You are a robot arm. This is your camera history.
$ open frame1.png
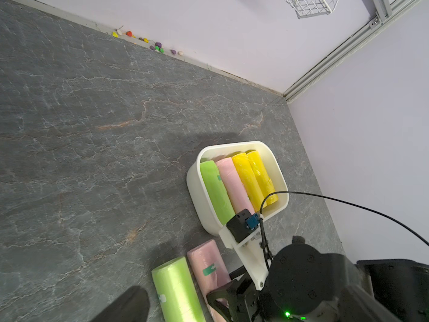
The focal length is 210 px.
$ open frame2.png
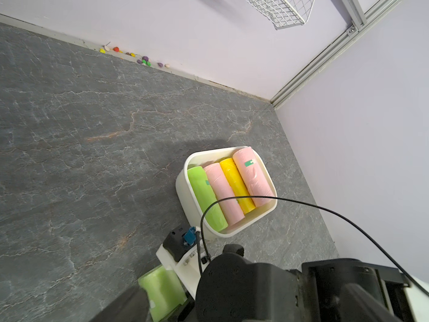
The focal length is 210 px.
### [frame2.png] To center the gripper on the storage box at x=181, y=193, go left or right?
left

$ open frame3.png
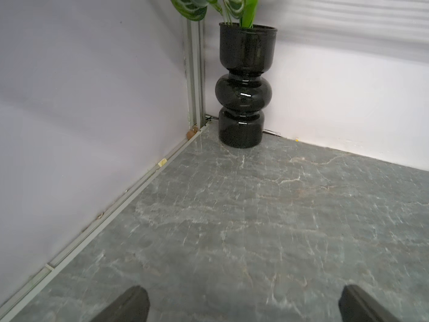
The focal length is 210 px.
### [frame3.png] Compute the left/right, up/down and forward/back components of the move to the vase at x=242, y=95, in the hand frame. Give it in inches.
right: 0.2 inches / up: 2.1 inches / forward: 11.9 inches

